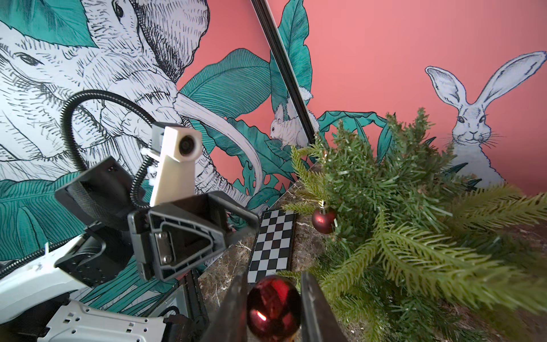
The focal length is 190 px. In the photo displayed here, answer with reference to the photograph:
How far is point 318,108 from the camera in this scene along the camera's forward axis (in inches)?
29.47

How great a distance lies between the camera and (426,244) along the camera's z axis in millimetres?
127

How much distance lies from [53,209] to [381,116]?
3.064 ft

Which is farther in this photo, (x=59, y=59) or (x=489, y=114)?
(x=59, y=59)

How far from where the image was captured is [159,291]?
706mm

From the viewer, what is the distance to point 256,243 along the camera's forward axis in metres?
0.642

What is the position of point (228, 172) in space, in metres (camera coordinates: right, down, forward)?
(-0.160, -0.010, 0.724)

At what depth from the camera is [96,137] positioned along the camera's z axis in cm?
50.8

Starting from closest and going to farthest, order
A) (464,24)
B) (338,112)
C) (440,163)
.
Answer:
(440,163)
(464,24)
(338,112)

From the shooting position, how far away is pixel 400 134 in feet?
0.609

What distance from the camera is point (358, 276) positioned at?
14.2cm

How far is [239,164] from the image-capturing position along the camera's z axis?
73.9 cm

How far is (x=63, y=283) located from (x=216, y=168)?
49.3 cm

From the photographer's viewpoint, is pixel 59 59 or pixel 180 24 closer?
pixel 59 59

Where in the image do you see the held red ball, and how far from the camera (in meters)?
(273, 306), 0.081 meters

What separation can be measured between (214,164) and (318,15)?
0.534m

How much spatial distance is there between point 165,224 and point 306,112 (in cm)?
75.1

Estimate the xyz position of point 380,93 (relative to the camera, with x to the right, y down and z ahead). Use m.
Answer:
(0.306, -0.215, 0.535)
